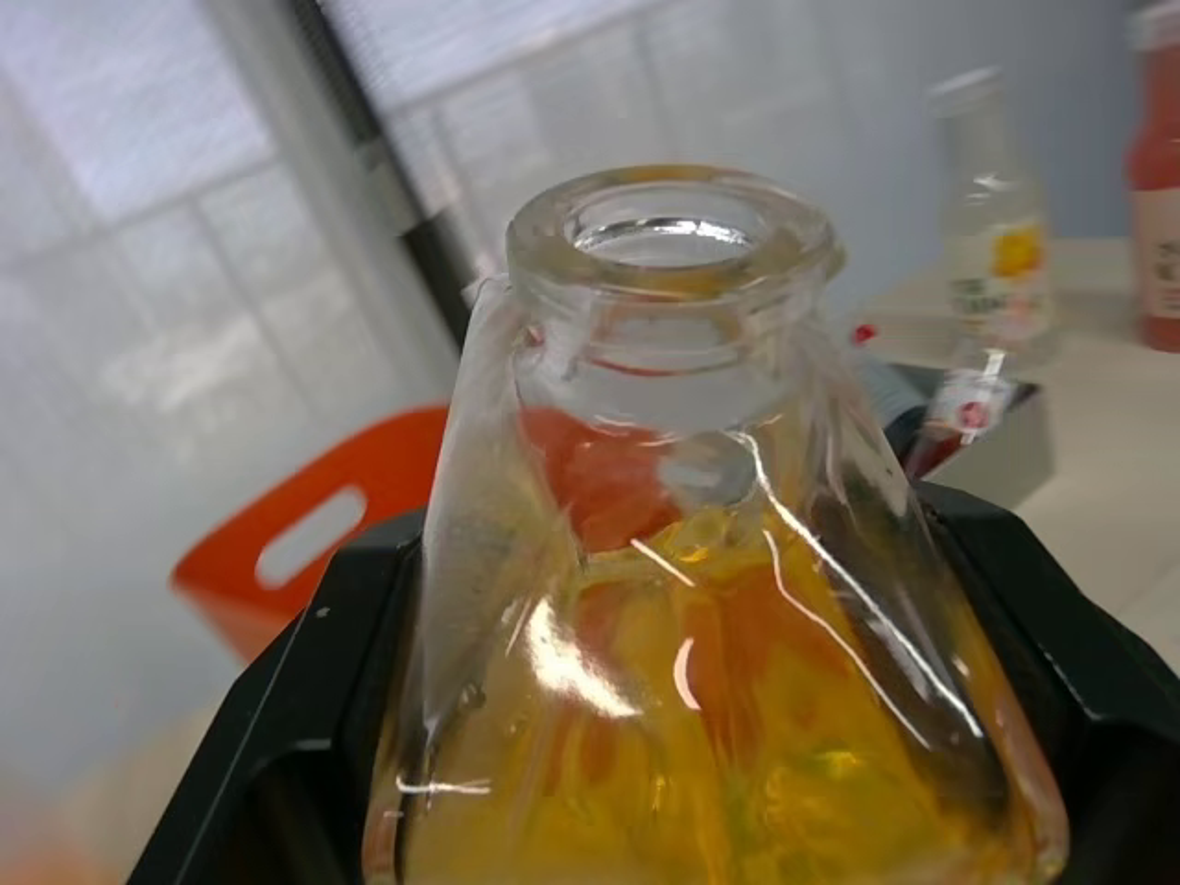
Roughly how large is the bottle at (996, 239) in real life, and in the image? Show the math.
Physical size ≈ 17.5 cm
Opposite edges: (981, 71), (1006, 348)
Size in pixels = √((1006 - 981)² + (348 - 71)²) = 278 px
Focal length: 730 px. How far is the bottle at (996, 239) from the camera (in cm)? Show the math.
Depth = focal length × physical size / size in pixels = 730 × 17.5 / 278 = 46.0 cm
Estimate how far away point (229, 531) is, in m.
0.406
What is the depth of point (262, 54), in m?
0.590
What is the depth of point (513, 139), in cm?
69.4
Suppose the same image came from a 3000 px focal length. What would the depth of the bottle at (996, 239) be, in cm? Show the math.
Depth = focal length × physical size / size in pixels = 3000 × 17.5 / 278 = 188.8 cm
